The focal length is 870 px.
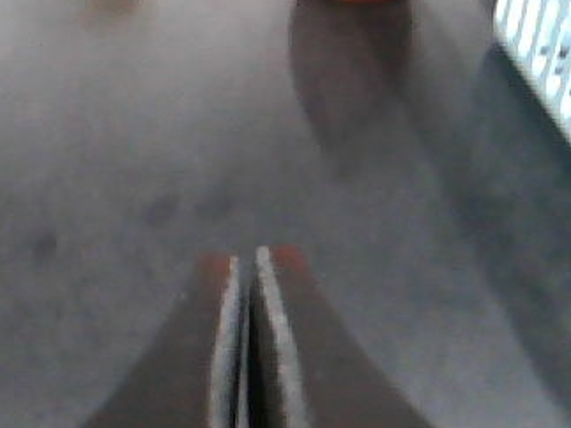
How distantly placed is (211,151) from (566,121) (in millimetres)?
177

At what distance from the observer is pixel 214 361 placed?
89 mm

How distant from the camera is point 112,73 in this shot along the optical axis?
472 millimetres

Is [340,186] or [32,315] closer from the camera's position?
[32,315]

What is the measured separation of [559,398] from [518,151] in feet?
0.451

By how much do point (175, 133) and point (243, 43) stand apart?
0.280ft

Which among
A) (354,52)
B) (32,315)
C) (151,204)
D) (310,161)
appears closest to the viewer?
(32,315)

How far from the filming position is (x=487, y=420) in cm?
35.0

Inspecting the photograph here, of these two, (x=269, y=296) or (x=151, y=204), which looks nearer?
(x=269, y=296)

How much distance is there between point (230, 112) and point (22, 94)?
0.111m

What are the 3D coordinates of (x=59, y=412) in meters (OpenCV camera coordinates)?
(-0.085, 0.074, 0.338)

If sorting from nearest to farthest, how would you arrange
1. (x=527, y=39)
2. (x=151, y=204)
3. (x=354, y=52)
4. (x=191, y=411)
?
(x=191, y=411) → (x=151, y=204) → (x=527, y=39) → (x=354, y=52)

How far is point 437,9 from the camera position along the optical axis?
1.744 feet

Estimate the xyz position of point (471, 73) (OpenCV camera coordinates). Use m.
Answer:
(0.104, -0.078, 0.492)

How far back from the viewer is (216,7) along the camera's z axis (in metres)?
0.520

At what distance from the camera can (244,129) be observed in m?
0.448

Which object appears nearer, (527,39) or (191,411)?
(191,411)

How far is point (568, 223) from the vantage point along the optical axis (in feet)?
1.381

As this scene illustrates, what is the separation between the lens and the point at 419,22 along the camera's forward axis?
521 mm

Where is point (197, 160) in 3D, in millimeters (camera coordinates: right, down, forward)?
(-44, -26, 431)

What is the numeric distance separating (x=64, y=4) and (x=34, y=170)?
0.465ft

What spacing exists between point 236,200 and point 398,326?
96mm

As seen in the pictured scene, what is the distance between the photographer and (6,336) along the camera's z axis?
1.170 ft
